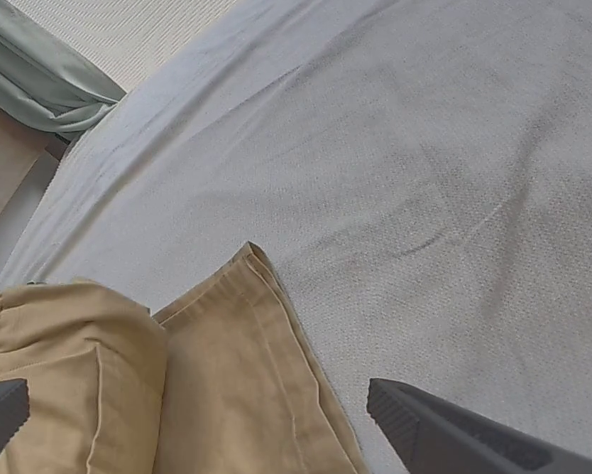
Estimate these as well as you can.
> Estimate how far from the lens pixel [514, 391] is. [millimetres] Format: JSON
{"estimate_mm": 149}
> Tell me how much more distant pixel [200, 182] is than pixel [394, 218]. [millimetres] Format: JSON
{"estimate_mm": 178}
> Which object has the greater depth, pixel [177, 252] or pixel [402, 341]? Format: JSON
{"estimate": "pixel [177, 252]"}
